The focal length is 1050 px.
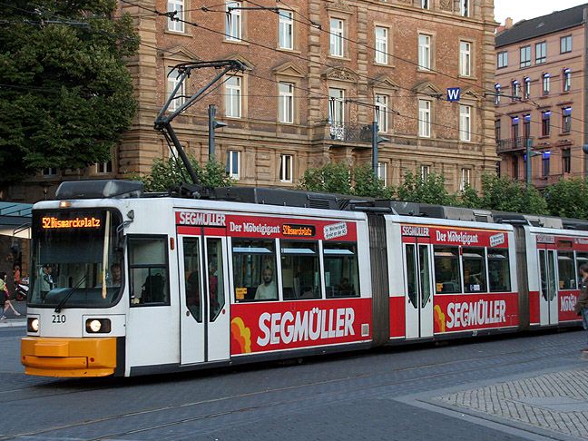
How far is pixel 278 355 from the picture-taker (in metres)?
17.5

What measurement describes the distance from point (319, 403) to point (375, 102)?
43.3 metres

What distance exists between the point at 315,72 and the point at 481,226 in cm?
2994

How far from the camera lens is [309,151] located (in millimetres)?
52640

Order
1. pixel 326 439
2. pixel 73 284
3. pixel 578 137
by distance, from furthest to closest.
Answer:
pixel 578 137 > pixel 73 284 > pixel 326 439

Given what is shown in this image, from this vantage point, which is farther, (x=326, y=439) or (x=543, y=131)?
(x=543, y=131)

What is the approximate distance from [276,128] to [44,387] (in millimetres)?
37059

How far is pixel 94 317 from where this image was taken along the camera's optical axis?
14342 millimetres

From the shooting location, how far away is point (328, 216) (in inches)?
745

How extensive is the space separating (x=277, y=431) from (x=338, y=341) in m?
7.97

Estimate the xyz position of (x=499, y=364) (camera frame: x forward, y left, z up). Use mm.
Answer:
(19232, -3755, -2628)

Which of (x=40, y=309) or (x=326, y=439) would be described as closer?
(x=326, y=439)

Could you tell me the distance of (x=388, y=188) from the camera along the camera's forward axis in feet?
163

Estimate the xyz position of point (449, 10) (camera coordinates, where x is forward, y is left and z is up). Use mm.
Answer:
(59255, -8757, 11822)

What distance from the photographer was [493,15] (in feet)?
202

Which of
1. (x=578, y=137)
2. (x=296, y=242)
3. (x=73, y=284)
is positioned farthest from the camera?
(x=578, y=137)

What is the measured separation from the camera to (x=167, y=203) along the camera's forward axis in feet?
50.3

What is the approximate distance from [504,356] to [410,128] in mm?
37171

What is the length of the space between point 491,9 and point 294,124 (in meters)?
16.5

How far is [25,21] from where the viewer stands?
4189 cm

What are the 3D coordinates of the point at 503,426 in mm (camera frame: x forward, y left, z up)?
(11743, -2333, -2293)

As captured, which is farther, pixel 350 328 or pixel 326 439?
pixel 350 328

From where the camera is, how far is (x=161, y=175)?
130ft
